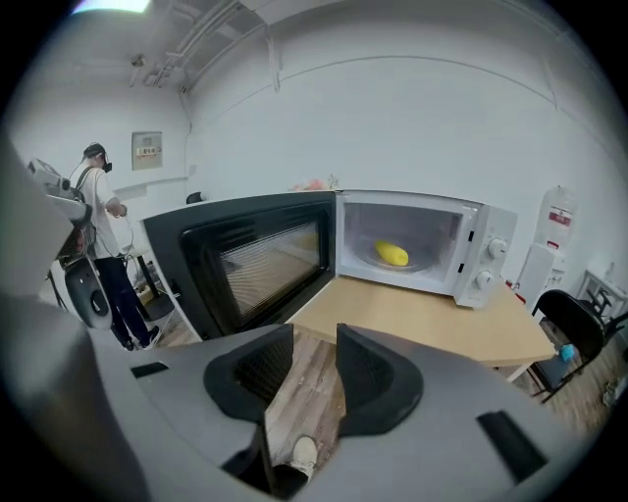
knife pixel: No knife in view.
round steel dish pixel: No round steel dish in this image.
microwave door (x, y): 245,264
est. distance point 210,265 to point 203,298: 40mm.
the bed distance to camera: No bed visible.
